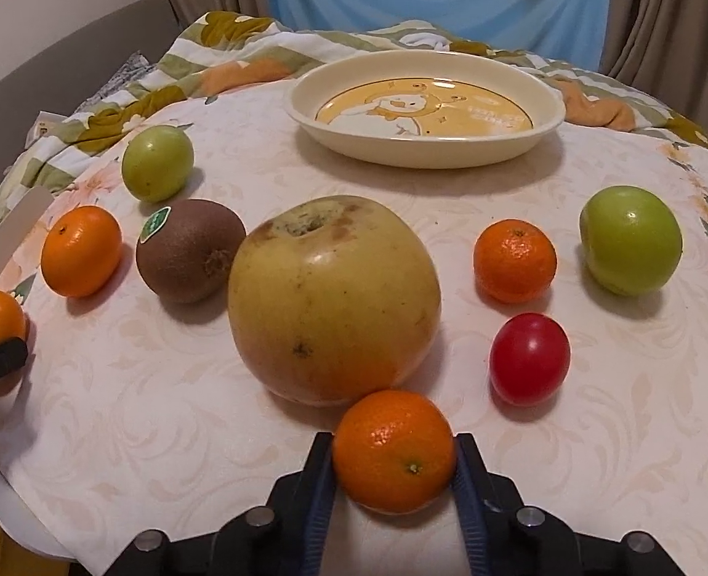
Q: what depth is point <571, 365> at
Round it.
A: 13 centimeters.
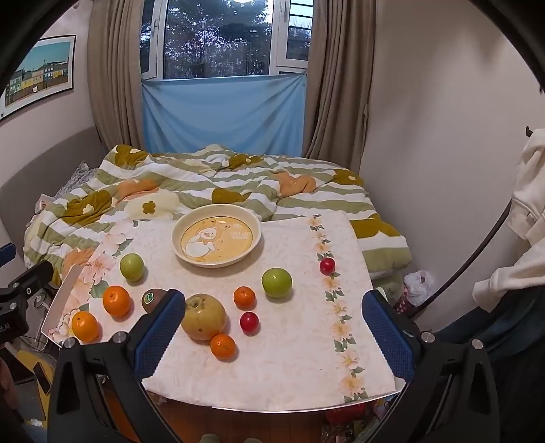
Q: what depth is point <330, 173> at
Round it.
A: 116 centimeters.
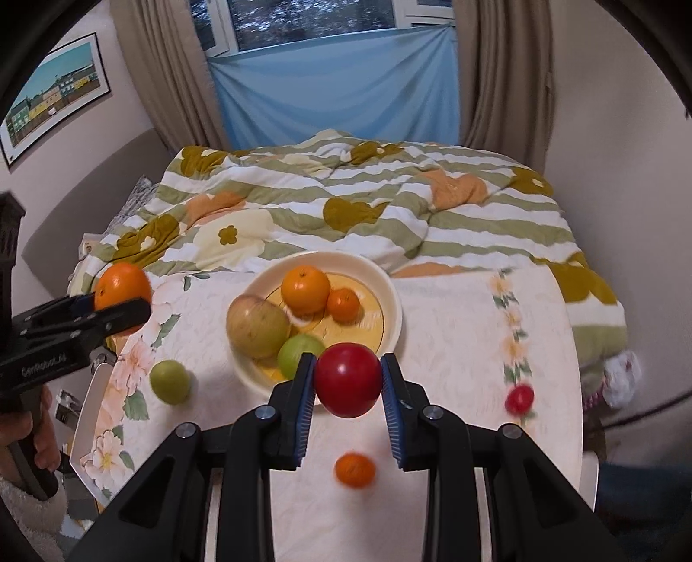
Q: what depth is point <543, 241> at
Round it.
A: 59 centimeters.
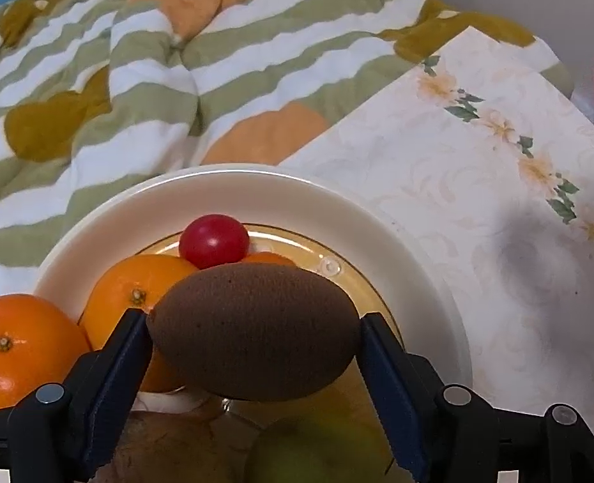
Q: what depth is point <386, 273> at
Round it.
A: 18 centimeters.
